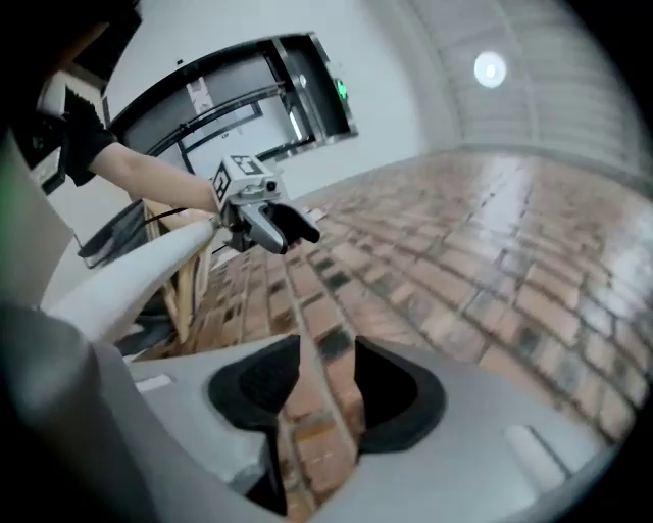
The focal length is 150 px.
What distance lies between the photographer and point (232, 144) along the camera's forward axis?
167.7 cm

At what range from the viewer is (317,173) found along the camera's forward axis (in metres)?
2.035

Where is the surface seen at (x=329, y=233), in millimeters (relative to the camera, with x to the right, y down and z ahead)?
(1, -87, 511)

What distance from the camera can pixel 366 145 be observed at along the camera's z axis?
2092 mm

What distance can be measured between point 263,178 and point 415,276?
1.010 ft

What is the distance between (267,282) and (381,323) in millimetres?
289

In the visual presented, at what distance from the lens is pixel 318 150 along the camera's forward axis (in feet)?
6.338

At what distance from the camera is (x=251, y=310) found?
302 mm

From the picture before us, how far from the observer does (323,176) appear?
207.5cm

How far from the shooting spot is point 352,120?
73.99 inches

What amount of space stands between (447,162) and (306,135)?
6.225ft

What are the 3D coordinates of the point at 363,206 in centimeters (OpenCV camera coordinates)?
(15.2, -22.7, 63.9)

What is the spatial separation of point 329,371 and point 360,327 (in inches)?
2.83

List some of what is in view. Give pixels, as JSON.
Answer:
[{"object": "cloth", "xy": [124, 237]}]

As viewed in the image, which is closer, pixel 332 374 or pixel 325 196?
pixel 332 374

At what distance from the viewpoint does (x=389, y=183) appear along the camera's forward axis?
904mm

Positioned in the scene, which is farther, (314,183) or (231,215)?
(314,183)

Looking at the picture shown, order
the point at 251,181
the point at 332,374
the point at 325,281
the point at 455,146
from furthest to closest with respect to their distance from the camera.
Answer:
the point at 455,146 > the point at 325,281 > the point at 251,181 > the point at 332,374
